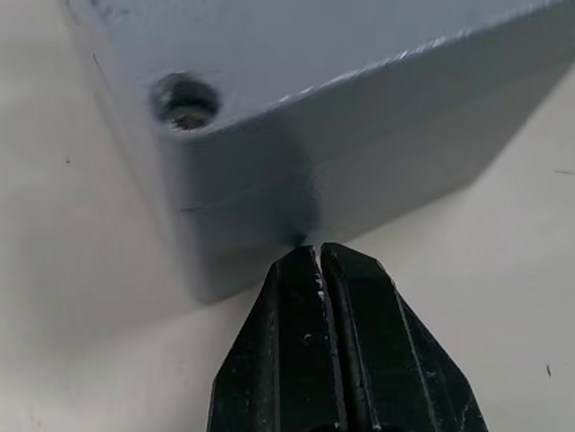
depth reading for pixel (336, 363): 6.5 cm
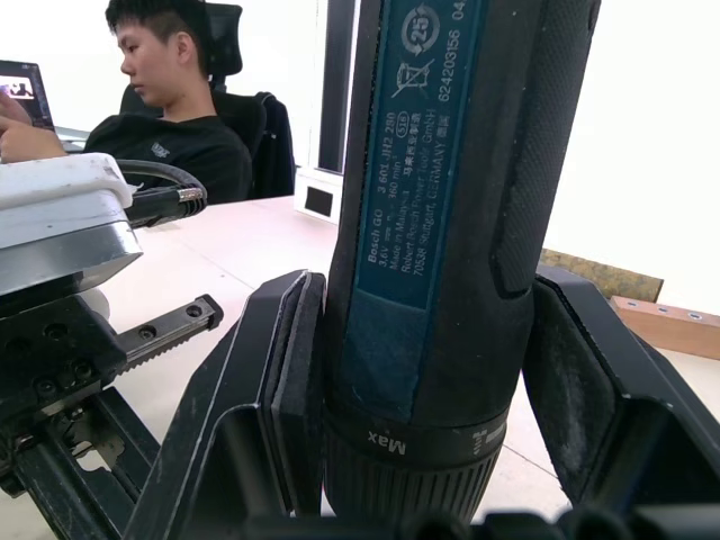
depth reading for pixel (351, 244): 7.1 cm
